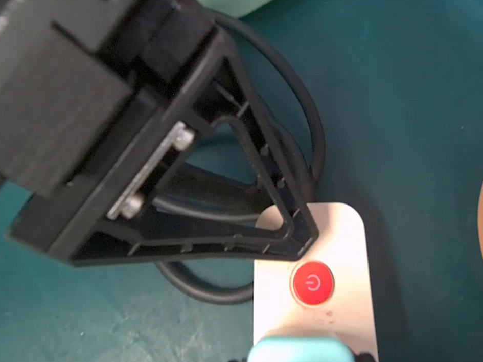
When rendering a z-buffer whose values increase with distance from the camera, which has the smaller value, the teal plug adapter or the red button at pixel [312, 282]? the teal plug adapter
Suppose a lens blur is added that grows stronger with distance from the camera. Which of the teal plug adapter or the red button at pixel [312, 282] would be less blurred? the teal plug adapter
